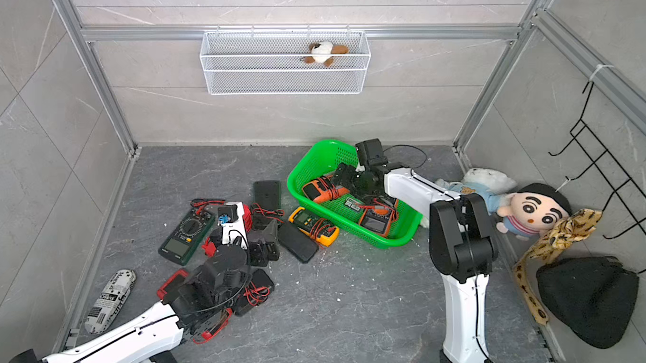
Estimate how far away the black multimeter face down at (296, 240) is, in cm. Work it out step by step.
Edge pixels: (279, 223), (312, 256)
Real span ≈ 12.8 cm
Span in the image = sqrt((312 - 279)^2 + (256 - 223)^2) = 47 px
Focal length ≈ 350 px
Depth = focal length * real span / span in the image = 350 * 12.8 / 47 = 95.3 cm
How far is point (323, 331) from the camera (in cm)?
83.3
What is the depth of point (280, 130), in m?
1.222
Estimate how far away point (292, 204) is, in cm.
106.9
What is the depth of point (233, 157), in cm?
119.7
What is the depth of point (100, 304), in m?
0.844
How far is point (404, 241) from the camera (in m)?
0.863
